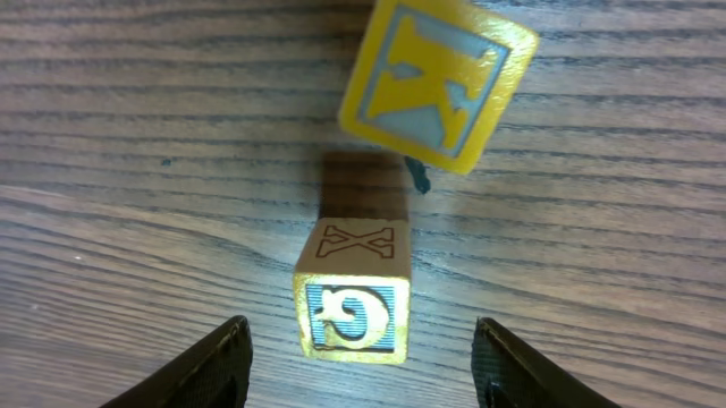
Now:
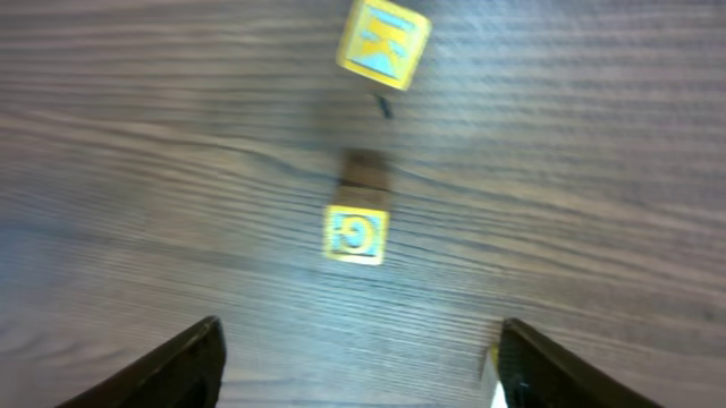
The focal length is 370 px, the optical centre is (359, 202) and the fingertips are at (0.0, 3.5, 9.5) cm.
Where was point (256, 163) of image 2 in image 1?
[208, 249]
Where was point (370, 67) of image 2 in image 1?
[401, 132]
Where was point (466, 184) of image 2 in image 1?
[547, 290]
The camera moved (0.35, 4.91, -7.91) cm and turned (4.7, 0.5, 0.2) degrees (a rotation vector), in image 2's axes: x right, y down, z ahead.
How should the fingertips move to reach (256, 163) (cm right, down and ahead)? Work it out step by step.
Match in image 1: (208, 249)
Lens distortion: small
Corrected for the turn = (208, 249) rotated by (-4.7, -0.5, -0.2) degrees = (202, 281)
Shift in y = 281 − 163 = 118 px
Pixels from centre = 281 − 202 = 79 px
Depth = (focal length × move down − pixels from centre × move ahead) ÷ shift = (370 × 4.91 − 79 × (-7.91)) ÷ 118 = (1816.7 − (-624.89)) ÷ 118 = 2441.59 ÷ 118 = 20.7 cm
Right of the camera = (x − centre x) × depth ÷ focal length = (256 − 359) × 20.7 ÷ 370 = -5.8 cm
Down from the camera = (y − centre y) × depth ÷ focal length = (163 − 202) × 20.7 ÷ 370 = -2.2 cm
From the fingertips = (right, down, depth) − fingertips = (-5.8, -2.2, 20.7) − (0.0, 3.5, 9.5) = (-5.8, -5.7, 11.2) cm
Would closing now pinch that exact spot? no
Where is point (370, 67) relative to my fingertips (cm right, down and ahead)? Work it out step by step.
Match in image 1: (401, 132)
Lens distortion: small
Corrected for the turn = (401, 132) rotated by (-4.7, -0.5, -0.2) degrees = (397, 163)
Shift in y = 163 − 67 = 96 px
Pixels from centre = 163 − 202 = -39 px
Depth = (focal length × move down − pixels from centre × move ahead) ÷ shift = (370 × 4.91 − (-39) × (-7.91)) ÷ 96 = (1816.7 − 308.49) ÷ 96 = 1508.21 ÷ 96 = 15.7 cm
Right of the camera = (x − centre x) × depth ÷ focal length = (370 − 359) × 15.7 ÷ 370 = 0.5 cm
Down from the camera = (y − centre y) × depth ÷ focal length = (67 − 202) × 15.7 ÷ 370 = -5.7 cm
From the fingertips = (right, down, depth) − fingertips = (0.5, -5.7, 15.7) − (0.0, 3.5, 9.5) = (0.5, -9.2, 6.2) cm
Would closing now pinch that exact spot? no
